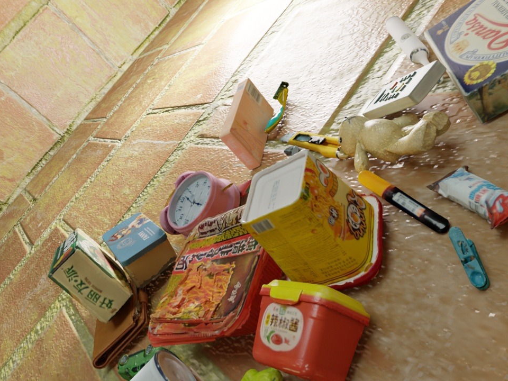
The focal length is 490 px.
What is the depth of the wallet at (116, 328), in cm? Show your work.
Edge pixels: (147, 297), (92, 353)
Actual size across the view ≈ 12.4 cm
Apparent size = √((147 − 92)² + (353 − 297)²) = 78 px
Distance = focal length × actual size / apparent size = 490 × 12.4 / 78 = 77.9 cm
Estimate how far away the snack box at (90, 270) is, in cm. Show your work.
Edge pixels: (58, 247), (124, 303)
Actual size across the view ≈ 14.5 cm
Apparent size = √((124 − 58)² + (303 − 247)²) = 87 px
Distance = focal length × actual size / apparent size = 490 × 14.5 / 87 = 81.7 cm
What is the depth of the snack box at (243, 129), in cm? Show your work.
Edge pixels: (247, 79), (252, 169)
Actual size across the view ≈ 15.7 cm
Apparent size = √((252 − 247)² + (169 − 79)²) = 90 px
Distance = focal length × actual size / apparent size = 490 × 15.7 / 90 = 85.5 cm
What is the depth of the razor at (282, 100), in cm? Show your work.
Edge pixels: (283, 81), (270, 132)
Actual size across the view ≈ 9.3 cm
Apparent size = √((283 − 270)² + (132 − 81)²) = 53 px
Distance = focal length × actual size / apparent size = 490 × 9.3 / 53 = 86.0 cm
